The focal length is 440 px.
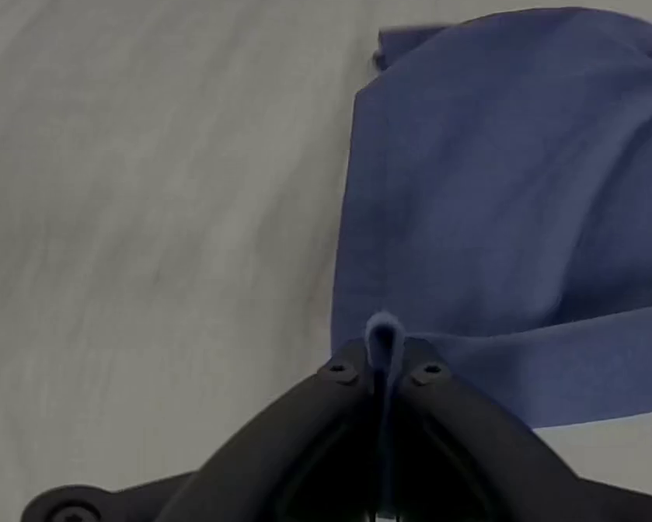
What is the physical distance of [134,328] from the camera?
0.714 ft

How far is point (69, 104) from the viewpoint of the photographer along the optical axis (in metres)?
0.292

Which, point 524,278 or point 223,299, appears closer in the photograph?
point 524,278

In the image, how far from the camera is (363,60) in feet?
0.980

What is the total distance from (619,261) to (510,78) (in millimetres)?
134

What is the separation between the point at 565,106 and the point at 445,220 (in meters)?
0.119

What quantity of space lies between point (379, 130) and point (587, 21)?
204 millimetres

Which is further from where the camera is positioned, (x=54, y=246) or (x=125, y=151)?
(x=125, y=151)

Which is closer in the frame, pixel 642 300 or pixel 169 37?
pixel 642 300

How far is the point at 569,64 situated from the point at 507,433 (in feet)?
0.901

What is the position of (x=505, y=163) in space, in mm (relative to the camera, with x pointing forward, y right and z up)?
(226, 100, 52)

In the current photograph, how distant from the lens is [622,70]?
0.800 ft

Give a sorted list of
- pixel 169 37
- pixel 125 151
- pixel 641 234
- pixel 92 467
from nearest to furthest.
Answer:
pixel 92 467 < pixel 641 234 < pixel 125 151 < pixel 169 37

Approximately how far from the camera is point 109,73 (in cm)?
30.6

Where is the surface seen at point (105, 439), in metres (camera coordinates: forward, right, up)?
(0.193, -0.107, -0.091)

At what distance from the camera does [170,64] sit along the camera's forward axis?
1.007 feet

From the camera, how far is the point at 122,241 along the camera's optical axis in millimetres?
239

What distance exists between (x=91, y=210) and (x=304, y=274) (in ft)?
0.457

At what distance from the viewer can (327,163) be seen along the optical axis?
257mm

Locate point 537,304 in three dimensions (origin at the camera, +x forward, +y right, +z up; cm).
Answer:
(19.3, 9.8, -2.5)

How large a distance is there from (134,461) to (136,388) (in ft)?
0.118

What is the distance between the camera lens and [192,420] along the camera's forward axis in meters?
0.197

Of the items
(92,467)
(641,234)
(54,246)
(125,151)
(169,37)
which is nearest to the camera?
(92,467)
